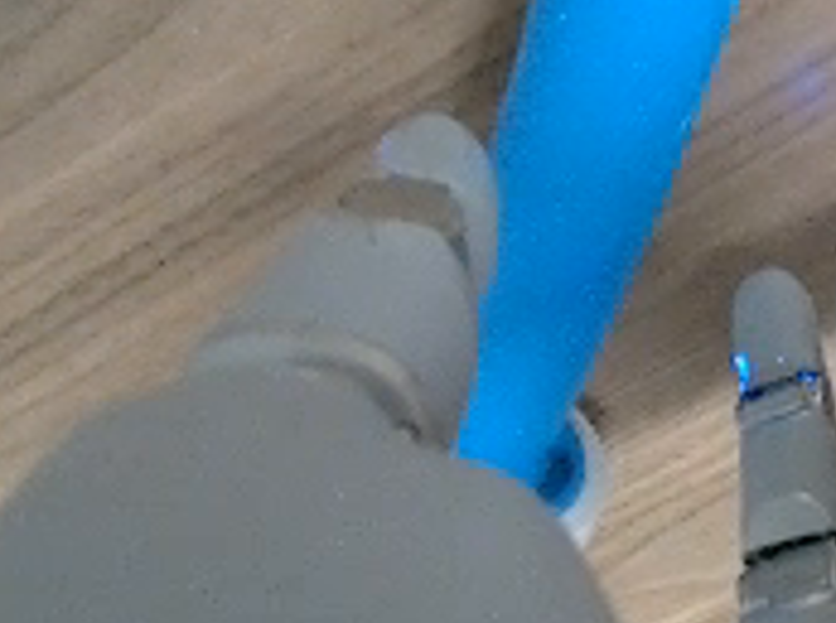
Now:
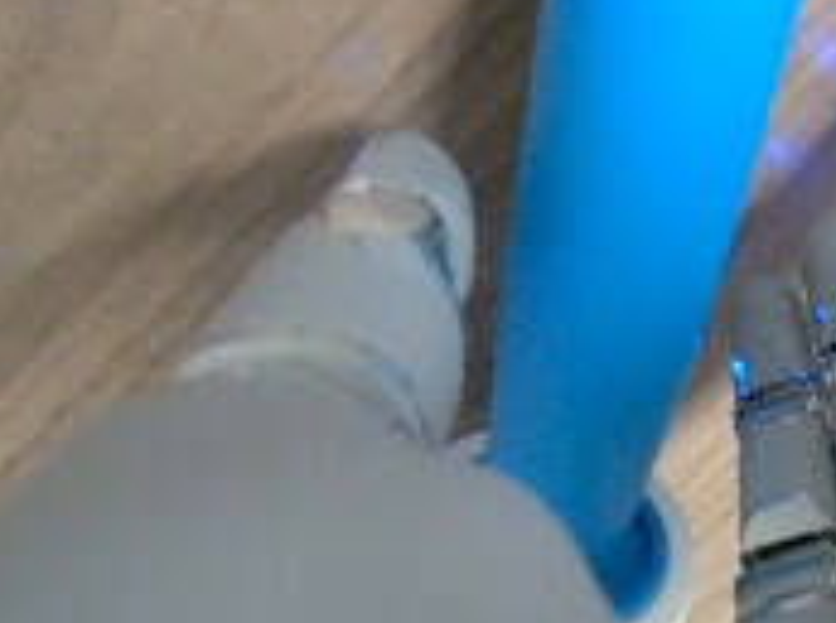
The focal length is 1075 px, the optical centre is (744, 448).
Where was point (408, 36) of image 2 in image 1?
[465, 25]
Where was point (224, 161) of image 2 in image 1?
[316, 79]
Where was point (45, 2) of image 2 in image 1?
out of view
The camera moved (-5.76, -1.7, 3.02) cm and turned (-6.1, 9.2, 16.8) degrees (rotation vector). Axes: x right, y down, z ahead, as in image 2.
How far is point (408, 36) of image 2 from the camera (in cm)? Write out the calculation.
In image 1: (465, 25)
Lens distortion: small, but non-square pixels can throw off triangulation
Depth by eye ≈ 15.2 cm
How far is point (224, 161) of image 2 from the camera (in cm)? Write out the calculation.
In image 1: (316, 79)
Lens distortion: small, but non-square pixels can throw off triangulation
Depth by eye ≈ 15.2 cm
